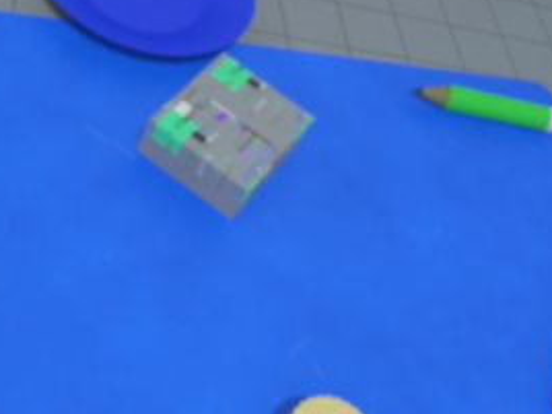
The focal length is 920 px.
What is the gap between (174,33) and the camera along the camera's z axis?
0.59 m

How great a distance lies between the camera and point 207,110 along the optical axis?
530mm

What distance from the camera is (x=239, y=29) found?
23.69 inches

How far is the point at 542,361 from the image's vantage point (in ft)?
1.82

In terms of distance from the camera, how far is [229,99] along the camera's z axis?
542 mm

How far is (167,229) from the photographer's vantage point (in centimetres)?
50.6

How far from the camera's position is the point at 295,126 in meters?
0.55
